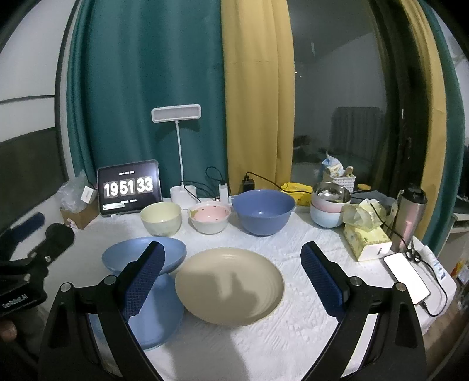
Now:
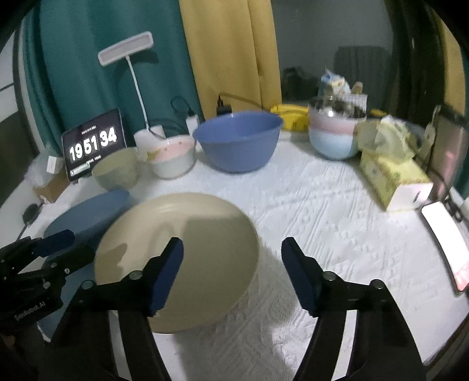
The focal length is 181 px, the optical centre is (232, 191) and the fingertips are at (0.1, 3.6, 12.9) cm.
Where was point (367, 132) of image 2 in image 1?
[349, 212]
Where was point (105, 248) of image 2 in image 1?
[181, 279]
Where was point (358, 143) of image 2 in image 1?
[343, 218]
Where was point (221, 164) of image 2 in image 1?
[250, 229]
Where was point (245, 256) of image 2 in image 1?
[275, 286]
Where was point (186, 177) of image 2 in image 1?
[222, 235]
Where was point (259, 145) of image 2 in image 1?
[280, 220]
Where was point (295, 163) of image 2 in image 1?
[298, 230]
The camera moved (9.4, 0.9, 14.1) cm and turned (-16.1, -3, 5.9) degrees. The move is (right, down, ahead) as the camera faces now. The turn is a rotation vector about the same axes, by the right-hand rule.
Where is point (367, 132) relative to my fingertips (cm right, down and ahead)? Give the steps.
In image 1: (349, 212)
Lens distortion: too large to triangulate
Estimated depth ≈ 21.3 cm
Right of the camera ≈ 21.2 cm
Down from the camera ≈ -9.2 cm
Offset = (right, down, depth) - fingertips = (21.2, -9.2, 21.3) - (0.1, 3.6, 12.9) = (21.1, -12.8, 8.4) cm
Between the fingers? no
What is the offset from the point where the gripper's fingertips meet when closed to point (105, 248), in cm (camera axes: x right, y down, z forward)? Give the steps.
In image 1: (181, 279)
Lens distortion: too large to triangulate
Estimated depth ≈ 17.8 cm
Right of the camera ≈ -16.0 cm
Down from the camera ≈ 7.2 cm
Offset = (right, down, depth) - fingertips = (-16.0, 7.2, 17.8) - (0.1, 3.6, 12.9) = (-16.1, 3.6, 4.9) cm
Between the fingers? no
